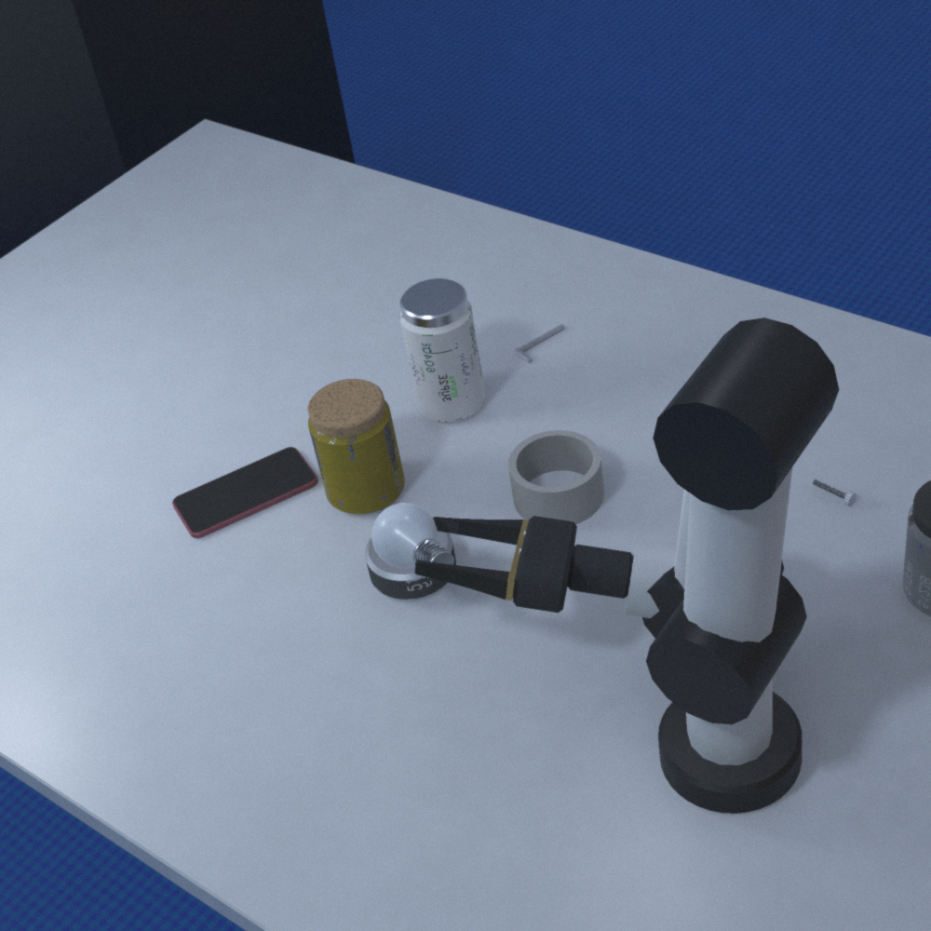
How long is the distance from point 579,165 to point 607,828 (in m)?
2.493

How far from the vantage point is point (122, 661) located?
1.485 meters

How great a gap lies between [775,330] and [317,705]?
0.591 m

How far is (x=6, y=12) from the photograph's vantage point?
7.563 ft

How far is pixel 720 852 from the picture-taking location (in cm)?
124.5

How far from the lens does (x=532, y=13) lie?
415.6 cm

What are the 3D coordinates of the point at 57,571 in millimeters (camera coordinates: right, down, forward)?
(-414, 107, 1590)

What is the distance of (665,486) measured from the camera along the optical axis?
1.566 m

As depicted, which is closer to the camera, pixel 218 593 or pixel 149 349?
pixel 218 593

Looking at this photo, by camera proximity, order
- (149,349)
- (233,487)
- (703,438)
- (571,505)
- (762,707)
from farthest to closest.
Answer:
(149,349)
(233,487)
(571,505)
(762,707)
(703,438)

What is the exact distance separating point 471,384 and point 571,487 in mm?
203

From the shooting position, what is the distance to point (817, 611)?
1419 mm

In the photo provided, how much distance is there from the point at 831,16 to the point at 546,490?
2806 millimetres

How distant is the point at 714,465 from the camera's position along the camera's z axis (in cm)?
102.3

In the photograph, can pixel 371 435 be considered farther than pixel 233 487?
No

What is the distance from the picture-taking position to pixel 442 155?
3.674 m

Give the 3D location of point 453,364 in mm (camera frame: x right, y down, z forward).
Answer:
(-12, -105, 1626)
